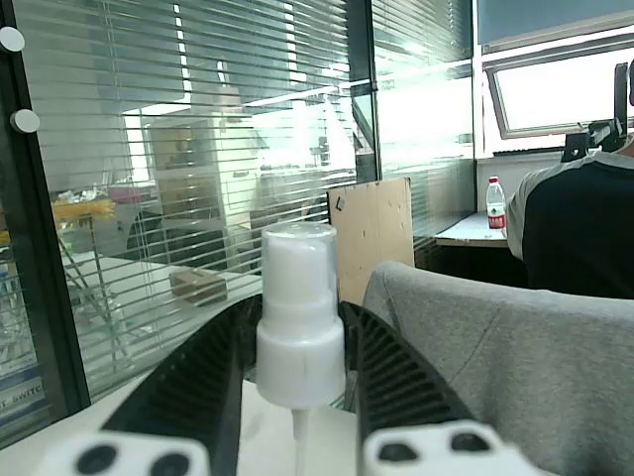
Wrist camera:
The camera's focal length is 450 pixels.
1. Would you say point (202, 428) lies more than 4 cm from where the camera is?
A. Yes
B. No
A
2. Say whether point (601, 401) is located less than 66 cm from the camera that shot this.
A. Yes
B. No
A
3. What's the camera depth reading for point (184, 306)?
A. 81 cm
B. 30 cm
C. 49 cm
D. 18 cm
A
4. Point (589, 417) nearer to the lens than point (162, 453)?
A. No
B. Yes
A
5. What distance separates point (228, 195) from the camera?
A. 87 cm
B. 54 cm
A
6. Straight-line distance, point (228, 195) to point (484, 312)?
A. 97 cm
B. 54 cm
B
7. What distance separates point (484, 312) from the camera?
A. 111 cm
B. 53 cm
B
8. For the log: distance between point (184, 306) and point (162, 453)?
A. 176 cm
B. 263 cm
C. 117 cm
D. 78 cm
D
